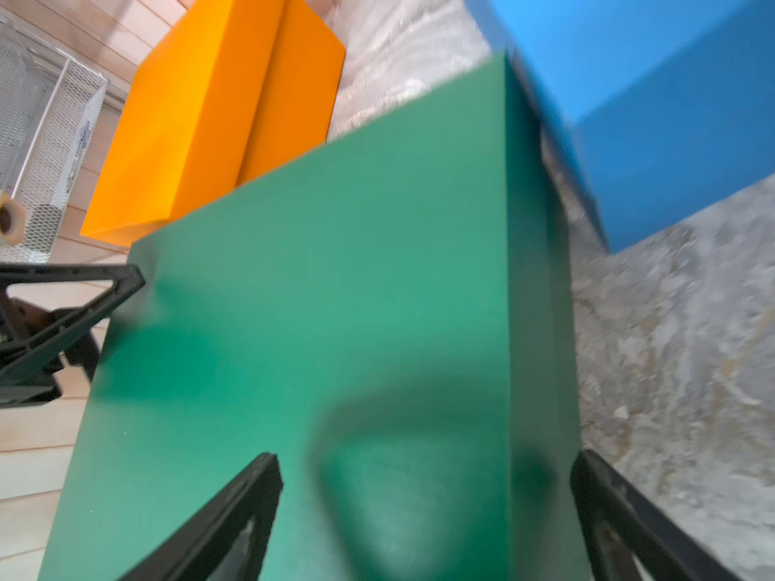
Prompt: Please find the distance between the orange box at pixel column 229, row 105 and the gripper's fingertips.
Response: About 32.5 cm

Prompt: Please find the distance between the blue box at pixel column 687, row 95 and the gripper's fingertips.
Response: About 12.1 cm

